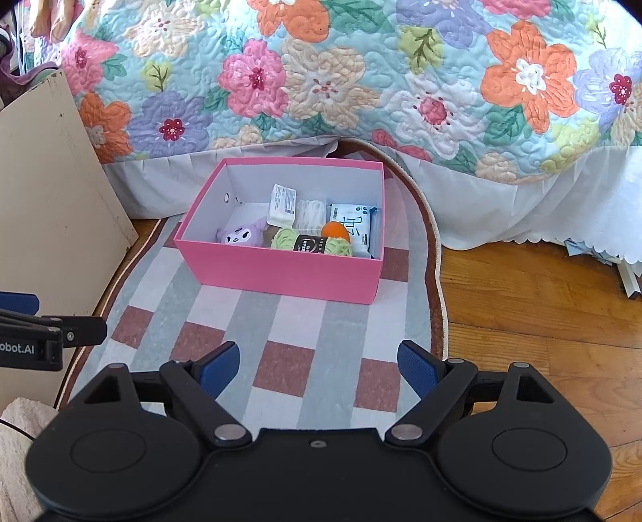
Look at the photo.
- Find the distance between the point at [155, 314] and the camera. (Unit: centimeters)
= 42.5
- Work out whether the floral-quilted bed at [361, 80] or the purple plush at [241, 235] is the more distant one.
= purple plush
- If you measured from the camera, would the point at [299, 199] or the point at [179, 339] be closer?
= point at [179, 339]
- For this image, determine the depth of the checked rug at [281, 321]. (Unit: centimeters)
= 41.8
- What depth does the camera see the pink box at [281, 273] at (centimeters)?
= 39.2
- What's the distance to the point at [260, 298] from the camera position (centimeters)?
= 44.2
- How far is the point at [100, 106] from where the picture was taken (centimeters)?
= 35.9
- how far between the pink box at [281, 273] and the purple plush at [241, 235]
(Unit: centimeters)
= 11.8
